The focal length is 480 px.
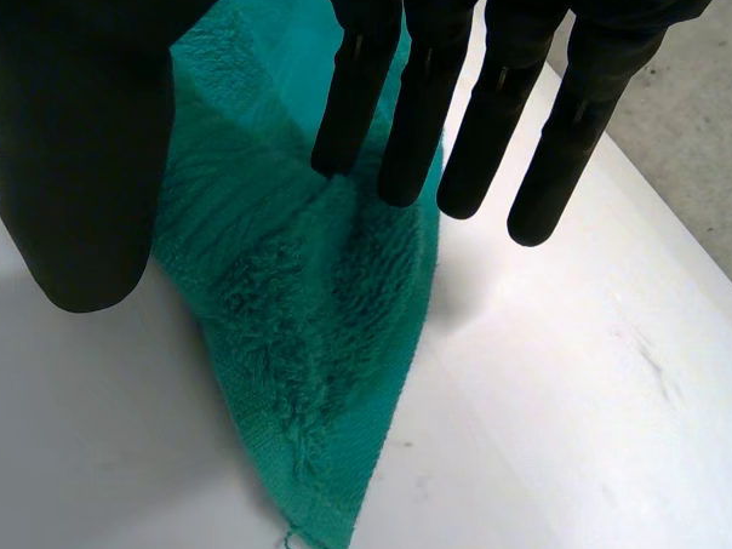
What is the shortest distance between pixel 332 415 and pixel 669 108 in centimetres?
60.9

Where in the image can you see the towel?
(298,312)

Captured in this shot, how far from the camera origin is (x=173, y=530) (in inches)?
3.51

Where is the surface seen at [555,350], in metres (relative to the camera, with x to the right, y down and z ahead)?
(0.082, 0.033, 0.207)

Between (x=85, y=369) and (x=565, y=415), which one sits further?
(x=565, y=415)

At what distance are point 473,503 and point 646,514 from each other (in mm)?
93

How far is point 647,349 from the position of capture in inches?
10.57

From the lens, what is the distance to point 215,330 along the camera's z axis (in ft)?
0.379

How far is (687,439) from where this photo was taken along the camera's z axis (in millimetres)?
235

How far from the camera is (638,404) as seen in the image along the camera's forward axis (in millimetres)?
225

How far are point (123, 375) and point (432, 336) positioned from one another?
98 millimetres

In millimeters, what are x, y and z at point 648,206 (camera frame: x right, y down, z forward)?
(298, -71, 498)

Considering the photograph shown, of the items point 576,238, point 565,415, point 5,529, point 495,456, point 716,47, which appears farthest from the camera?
point 716,47

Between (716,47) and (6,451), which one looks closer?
(6,451)

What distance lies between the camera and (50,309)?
99 millimetres

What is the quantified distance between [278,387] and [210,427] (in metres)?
0.017

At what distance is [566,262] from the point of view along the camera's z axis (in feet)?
0.879

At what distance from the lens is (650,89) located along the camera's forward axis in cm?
55.7
